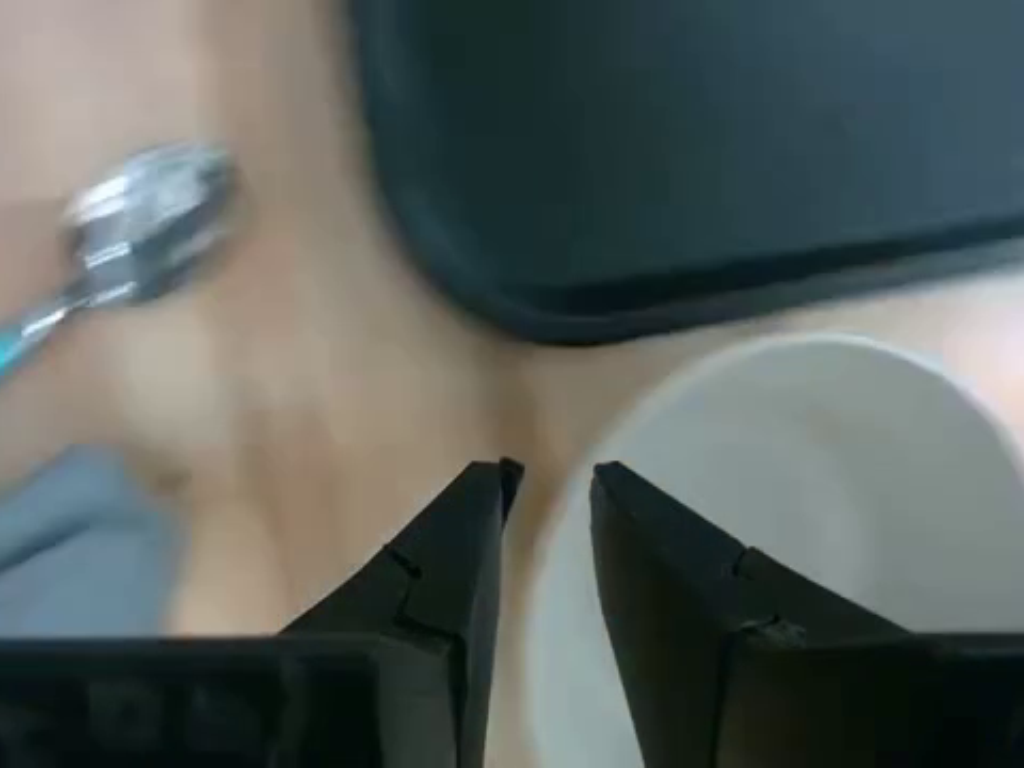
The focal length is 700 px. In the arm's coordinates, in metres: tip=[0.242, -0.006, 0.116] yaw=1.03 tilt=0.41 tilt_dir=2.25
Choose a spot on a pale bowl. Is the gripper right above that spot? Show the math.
Pale bowl: pixel (820, 513)
Going straight down, the gripper lands at: (471, 444)
Error right in the image ~ 0.137 m
Error up in the image ~ -0.028 m
Image right, in the arm's axes = (cos(yaw), sin(yaw)) = (cos(1.03), sin(1.03)) = (0.515, 0.857)
Image up, in the arm's axes = (-sin(yaw), cos(yaw)) = (-0.857, 0.515)
Move = error right * image right + error up * image up = 0.137 * (0.515, 0.857) + (-0.028) * (-0.857, 0.515) = (0.095, 0.103) m
New position = tip + move = (0.242, -0.006) + (0.095, 0.103) = (0.337, 0.097) m
Length of the move = sqrt(0.095**2 + 0.103**2) = 0.140 m
Lined up (within 0.02 m)? 0.140 >= 0.02, so no
